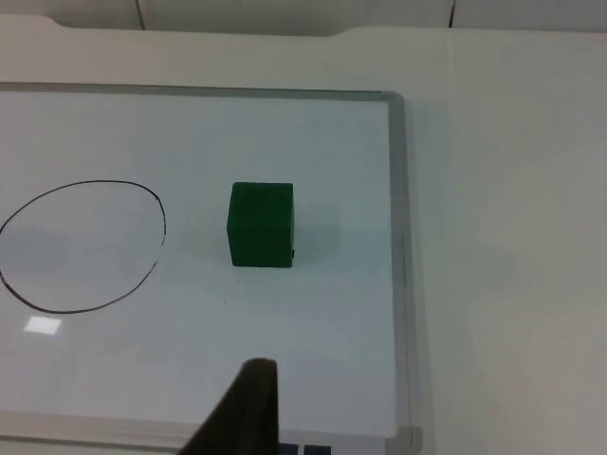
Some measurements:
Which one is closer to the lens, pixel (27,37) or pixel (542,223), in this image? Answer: pixel (542,223)
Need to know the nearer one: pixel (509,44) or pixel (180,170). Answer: pixel (180,170)
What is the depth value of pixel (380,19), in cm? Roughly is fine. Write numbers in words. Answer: seventy-two centimetres
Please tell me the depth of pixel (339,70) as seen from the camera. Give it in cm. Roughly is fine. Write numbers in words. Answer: sixty-five centimetres
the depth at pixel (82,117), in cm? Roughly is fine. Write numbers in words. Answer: sixty-one centimetres
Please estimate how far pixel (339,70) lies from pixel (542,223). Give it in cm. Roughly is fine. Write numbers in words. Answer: twenty-nine centimetres
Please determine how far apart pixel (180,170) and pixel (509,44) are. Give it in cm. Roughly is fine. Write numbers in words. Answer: forty-one centimetres
